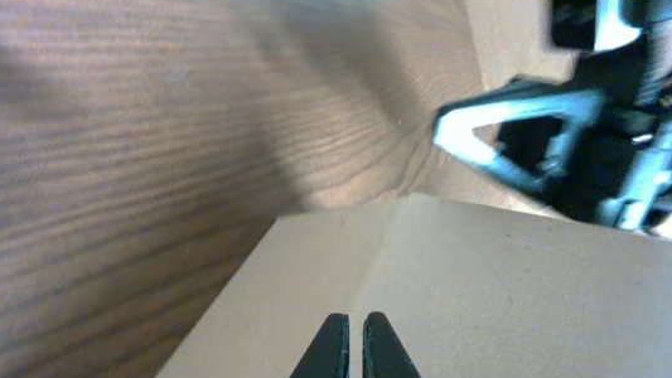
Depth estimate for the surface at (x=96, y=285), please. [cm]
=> Maybe 18.1 centimeters.
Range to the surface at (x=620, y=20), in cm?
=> It's 20.6 centimeters away.
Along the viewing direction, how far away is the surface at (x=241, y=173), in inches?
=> That's 10.3 inches.
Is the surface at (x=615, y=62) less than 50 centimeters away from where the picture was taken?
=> yes
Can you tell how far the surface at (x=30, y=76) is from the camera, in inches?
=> That's 6.8 inches.
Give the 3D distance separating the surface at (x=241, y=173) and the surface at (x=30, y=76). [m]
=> Roughly 0.116 meters in a straight line.
